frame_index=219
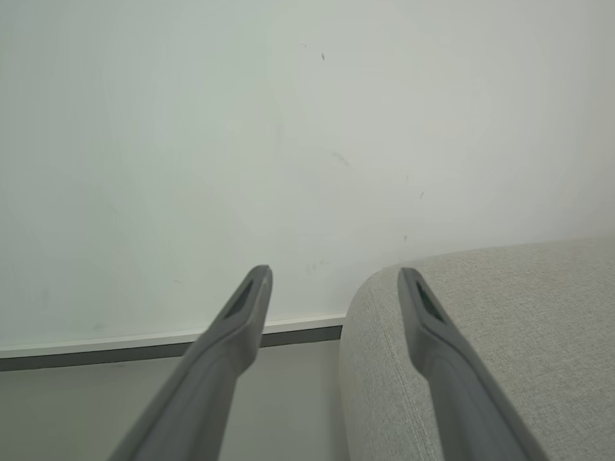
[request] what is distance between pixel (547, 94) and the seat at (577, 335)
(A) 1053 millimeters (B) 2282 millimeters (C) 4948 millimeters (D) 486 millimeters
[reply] (D)
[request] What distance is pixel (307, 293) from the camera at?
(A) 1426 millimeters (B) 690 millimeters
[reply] (B)
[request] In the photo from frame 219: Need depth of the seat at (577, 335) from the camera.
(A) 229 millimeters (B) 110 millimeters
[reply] (A)
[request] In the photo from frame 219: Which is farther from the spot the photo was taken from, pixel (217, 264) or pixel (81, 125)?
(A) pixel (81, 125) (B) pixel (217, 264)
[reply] (B)
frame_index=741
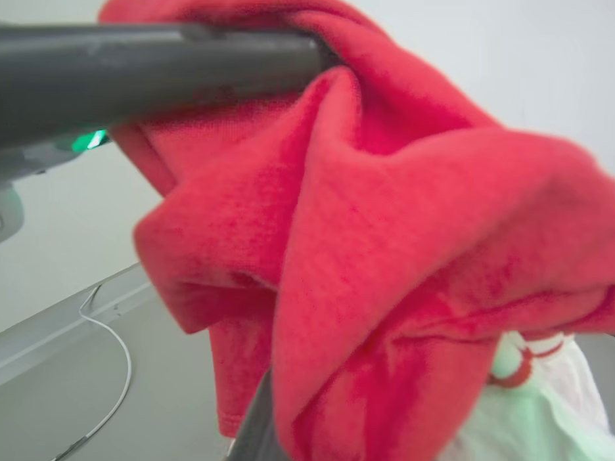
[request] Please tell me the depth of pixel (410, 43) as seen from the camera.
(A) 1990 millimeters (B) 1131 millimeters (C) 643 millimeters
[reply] (C)
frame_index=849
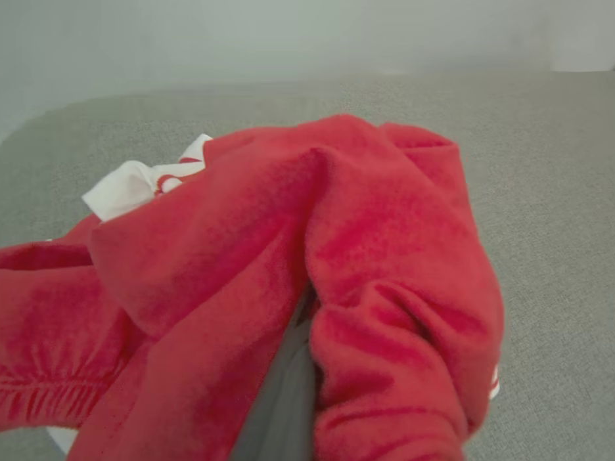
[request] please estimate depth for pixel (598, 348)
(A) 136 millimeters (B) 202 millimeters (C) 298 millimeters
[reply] (B)
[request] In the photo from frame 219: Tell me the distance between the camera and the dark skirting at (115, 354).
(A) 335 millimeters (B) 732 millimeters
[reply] (B)
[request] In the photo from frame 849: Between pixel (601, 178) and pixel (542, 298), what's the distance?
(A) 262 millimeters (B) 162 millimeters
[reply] (B)
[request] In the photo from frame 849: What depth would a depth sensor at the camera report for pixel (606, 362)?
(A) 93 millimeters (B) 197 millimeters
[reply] (B)
